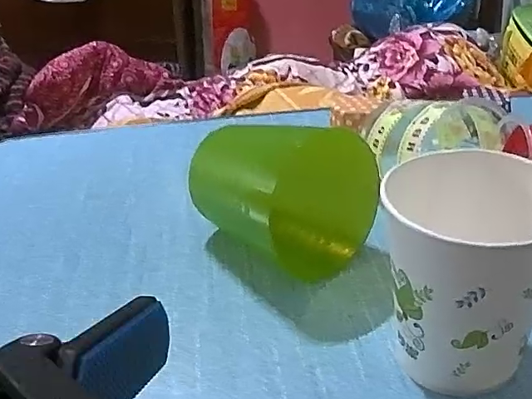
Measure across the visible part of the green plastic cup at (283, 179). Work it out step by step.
Physical size: about 6.9 cm
Opposite edges: (280, 270), (285, 125)
Apparent size = sqrt((285 - 280)^2 + (270 - 125)^2) = 145 px
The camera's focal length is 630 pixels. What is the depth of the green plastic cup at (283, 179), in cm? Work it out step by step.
Distance from the camera = focal length * physical size / apparent size = 630 * 6.9 / 145 = 30.0 cm
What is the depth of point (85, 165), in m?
0.42
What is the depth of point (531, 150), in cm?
29.0
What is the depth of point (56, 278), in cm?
29.8
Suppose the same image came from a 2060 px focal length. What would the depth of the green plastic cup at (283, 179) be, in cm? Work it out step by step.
Distance from the camera = focal length * physical size / apparent size = 2060 * 6.9 / 145 = 98.0 cm
